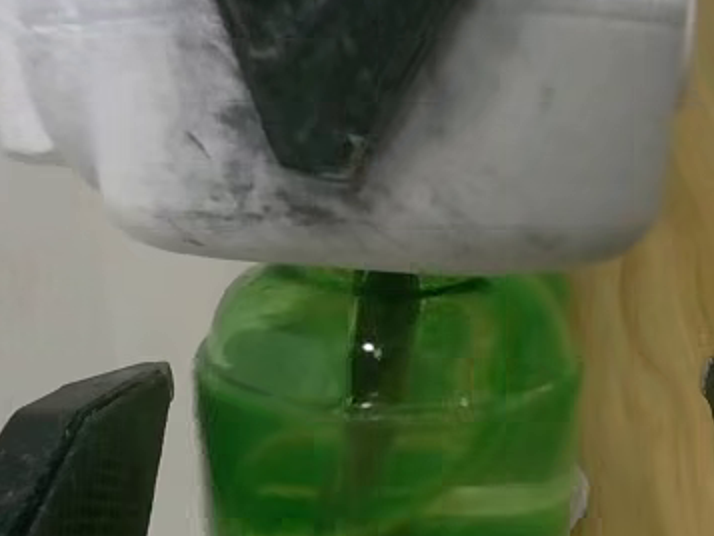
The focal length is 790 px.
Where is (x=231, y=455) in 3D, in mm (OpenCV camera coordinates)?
(-15, 23, 96)

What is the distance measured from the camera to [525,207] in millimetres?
63

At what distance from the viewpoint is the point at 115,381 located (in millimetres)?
95

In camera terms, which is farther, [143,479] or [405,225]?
[143,479]

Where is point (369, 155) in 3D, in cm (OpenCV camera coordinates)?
(0.1, -0.9, 6.1)

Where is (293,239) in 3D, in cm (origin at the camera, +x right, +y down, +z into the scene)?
(-0.5, -0.2, 6.2)

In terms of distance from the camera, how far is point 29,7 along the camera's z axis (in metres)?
0.068

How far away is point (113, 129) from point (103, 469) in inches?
1.34

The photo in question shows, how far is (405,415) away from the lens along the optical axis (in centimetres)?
8.8

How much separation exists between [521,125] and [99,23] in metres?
0.035

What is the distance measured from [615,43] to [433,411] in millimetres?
46

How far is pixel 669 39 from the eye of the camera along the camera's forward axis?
2.49 inches

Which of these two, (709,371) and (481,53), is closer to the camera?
(481,53)

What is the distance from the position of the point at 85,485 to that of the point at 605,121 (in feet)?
0.185

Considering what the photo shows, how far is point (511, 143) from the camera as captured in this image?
0.202 ft

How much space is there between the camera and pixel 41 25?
67 millimetres

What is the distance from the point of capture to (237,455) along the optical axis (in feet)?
0.314

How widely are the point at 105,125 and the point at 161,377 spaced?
0.045 m

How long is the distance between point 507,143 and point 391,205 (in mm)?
10

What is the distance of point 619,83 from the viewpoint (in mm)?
62

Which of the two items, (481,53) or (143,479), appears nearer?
(481,53)
